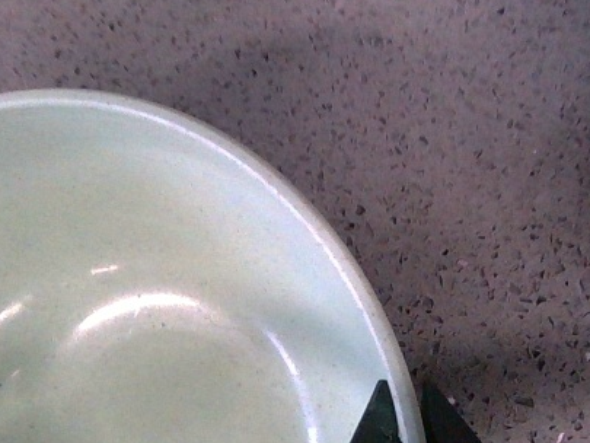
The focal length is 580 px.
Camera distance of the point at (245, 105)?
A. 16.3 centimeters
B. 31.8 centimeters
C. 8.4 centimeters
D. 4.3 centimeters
A
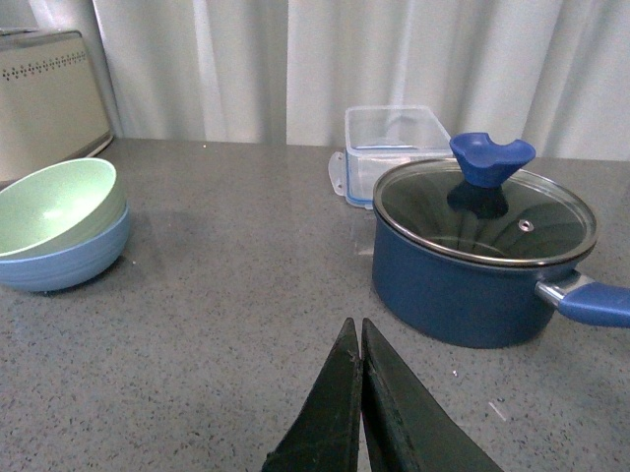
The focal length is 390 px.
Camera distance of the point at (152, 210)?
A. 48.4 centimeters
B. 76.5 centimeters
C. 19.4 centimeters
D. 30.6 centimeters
A
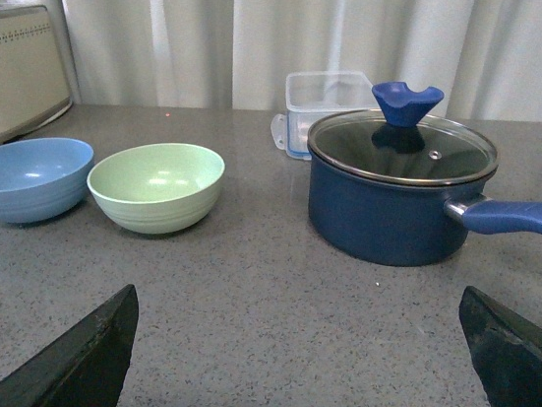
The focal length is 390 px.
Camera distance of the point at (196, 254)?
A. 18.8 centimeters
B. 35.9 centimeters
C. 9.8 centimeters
B
